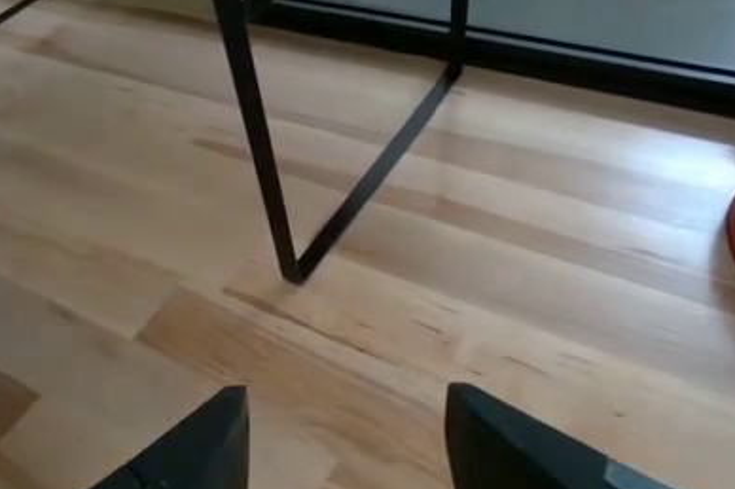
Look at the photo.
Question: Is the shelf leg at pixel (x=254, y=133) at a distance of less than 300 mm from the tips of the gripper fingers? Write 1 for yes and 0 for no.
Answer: 1

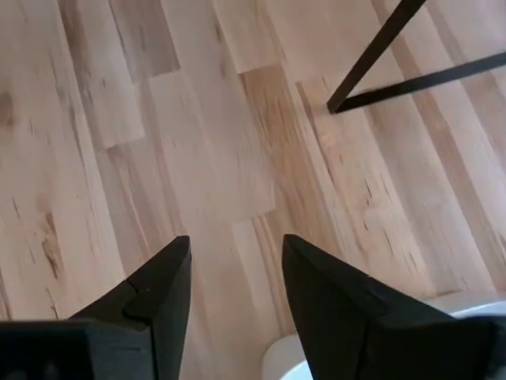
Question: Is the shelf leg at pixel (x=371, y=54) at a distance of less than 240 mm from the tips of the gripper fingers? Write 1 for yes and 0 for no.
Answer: 1

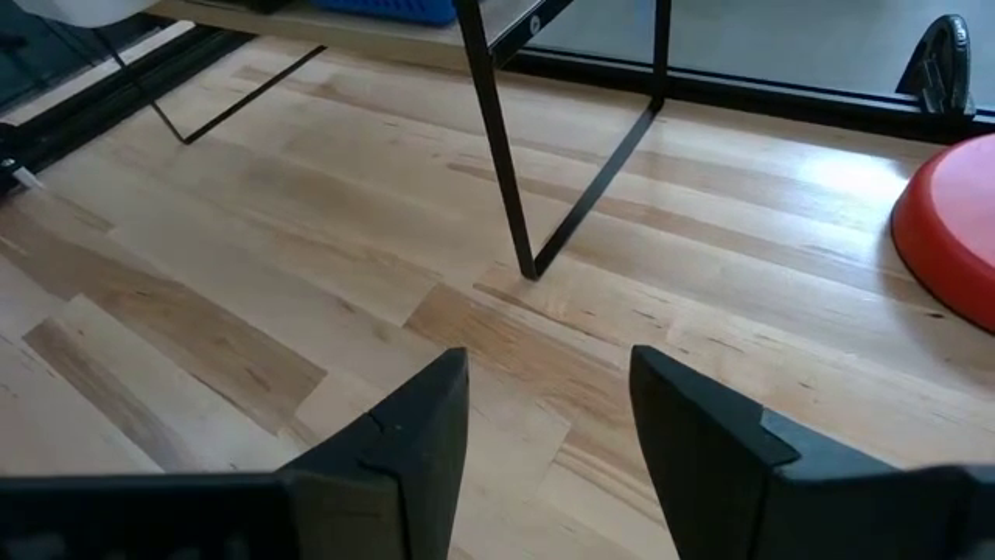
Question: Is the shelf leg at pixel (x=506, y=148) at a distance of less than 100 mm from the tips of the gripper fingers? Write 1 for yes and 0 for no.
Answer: 0

